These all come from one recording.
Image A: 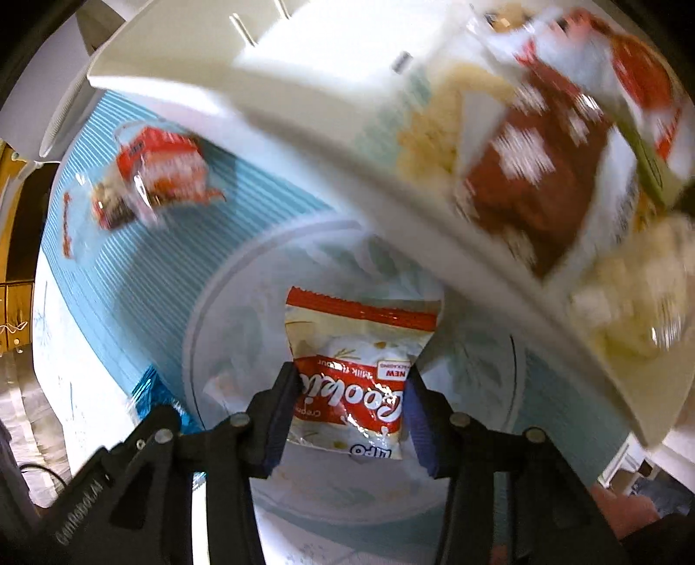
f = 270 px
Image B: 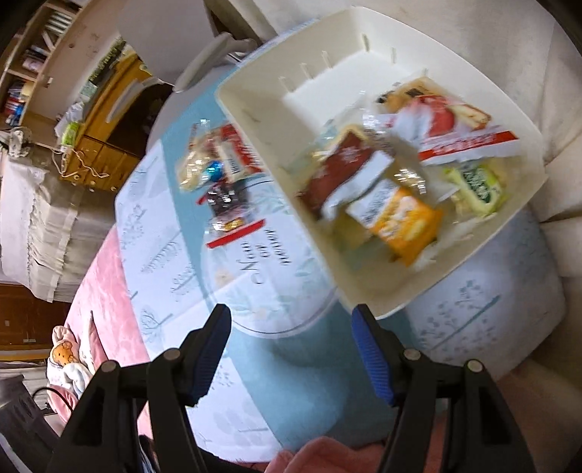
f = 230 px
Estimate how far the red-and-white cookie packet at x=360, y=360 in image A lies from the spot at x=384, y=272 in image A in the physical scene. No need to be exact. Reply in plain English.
Around 4 cm, point to point.

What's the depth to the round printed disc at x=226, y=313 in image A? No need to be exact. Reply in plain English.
Around 13 cm.

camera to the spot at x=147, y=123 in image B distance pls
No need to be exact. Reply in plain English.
Looks like 126 cm.

